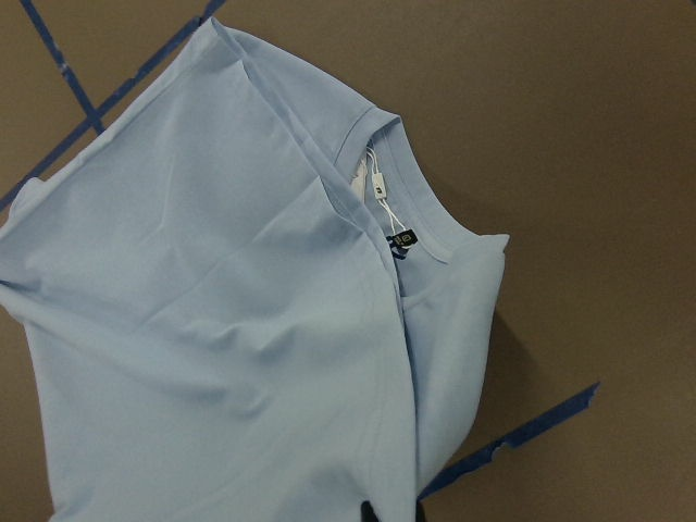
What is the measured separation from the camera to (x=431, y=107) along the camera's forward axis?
350mm

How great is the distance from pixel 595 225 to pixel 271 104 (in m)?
0.24

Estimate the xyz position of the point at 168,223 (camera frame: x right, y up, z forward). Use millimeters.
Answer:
(-140, 28, 387)

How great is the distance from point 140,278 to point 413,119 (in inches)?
9.39

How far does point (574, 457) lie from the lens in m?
0.32

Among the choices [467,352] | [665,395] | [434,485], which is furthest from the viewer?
[434,485]

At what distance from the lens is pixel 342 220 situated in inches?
13.77

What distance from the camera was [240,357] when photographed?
361mm

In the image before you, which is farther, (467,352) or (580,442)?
(580,442)

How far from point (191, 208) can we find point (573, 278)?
0.902 ft

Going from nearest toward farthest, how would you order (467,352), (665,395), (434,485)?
(467,352)
(665,395)
(434,485)

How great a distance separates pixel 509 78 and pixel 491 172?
0.209 feet

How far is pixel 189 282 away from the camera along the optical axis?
379 millimetres

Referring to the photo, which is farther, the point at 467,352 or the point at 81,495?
the point at 81,495

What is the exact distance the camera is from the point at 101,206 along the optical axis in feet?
1.34

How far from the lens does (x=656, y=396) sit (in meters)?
0.30

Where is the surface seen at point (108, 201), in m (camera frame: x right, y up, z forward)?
(-0.196, 0.047, 0.409)

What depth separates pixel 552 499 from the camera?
0.32 metres

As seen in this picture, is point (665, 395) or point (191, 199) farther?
point (191, 199)

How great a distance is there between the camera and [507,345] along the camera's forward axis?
12.92 inches

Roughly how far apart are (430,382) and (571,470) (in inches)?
5.19

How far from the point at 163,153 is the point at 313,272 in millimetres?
158

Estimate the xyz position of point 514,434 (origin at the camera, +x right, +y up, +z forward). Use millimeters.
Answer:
(107, -113, 325)
